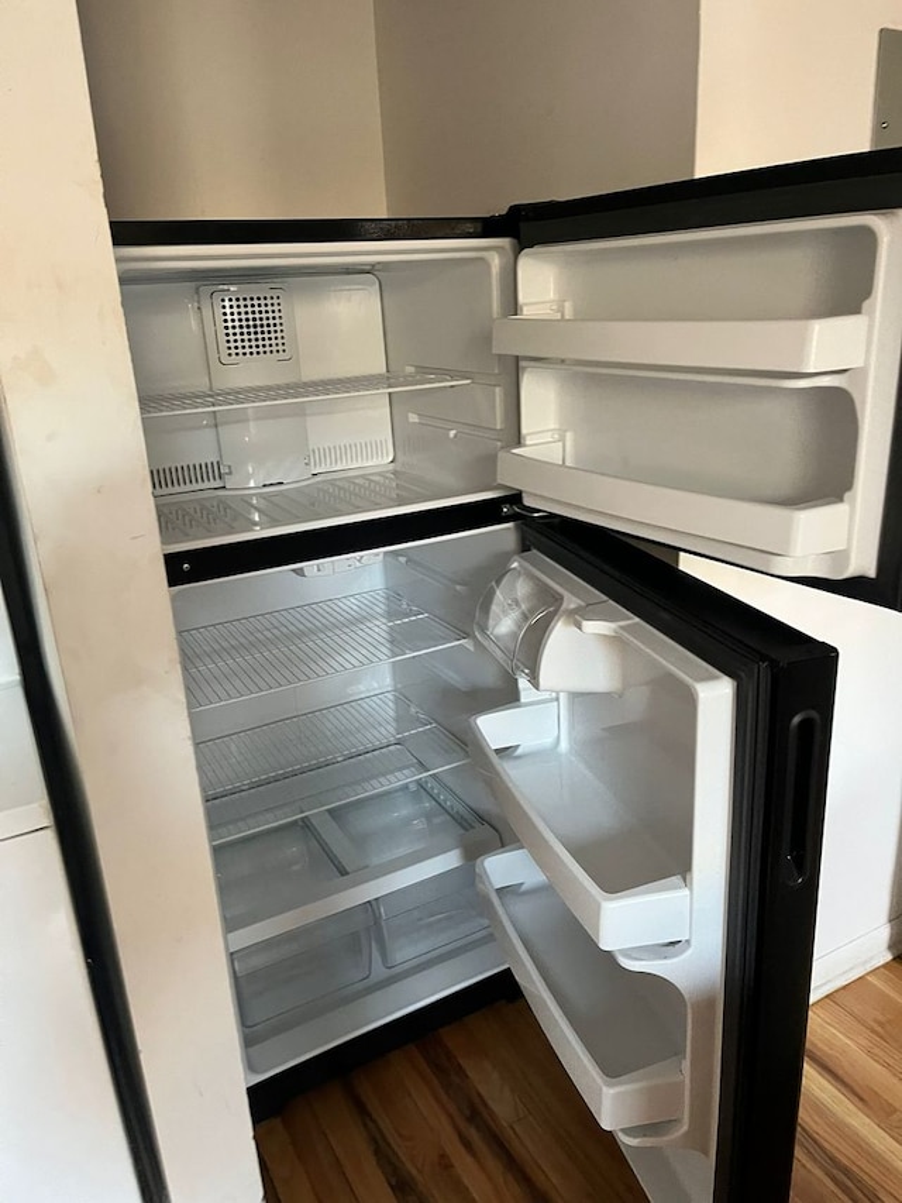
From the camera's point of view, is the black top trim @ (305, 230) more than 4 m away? no
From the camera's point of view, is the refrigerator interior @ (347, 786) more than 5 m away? no
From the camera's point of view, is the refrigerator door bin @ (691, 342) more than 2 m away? no
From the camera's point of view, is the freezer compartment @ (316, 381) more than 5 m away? no
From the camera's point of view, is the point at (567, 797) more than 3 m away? no
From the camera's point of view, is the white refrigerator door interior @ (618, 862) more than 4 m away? no
